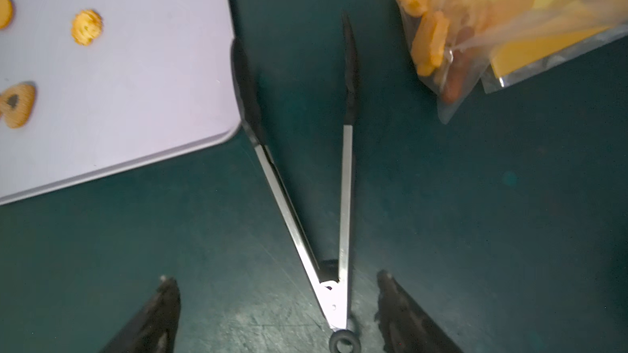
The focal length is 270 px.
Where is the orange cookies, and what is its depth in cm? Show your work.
Location: (86, 27)
Endpoints: (73, 38), (99, 15)
Apparent size = √((99 − 73)² + (38 − 15)²) = 35 px
True size ≈ 4.3 cm
Distance from the camera = focal length × true size ÷ apparent size = 270 × 4.3 ÷ 35 = 33.2 cm
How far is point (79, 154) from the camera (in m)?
0.314
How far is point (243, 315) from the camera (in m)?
0.239
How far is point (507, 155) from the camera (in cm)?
20.2
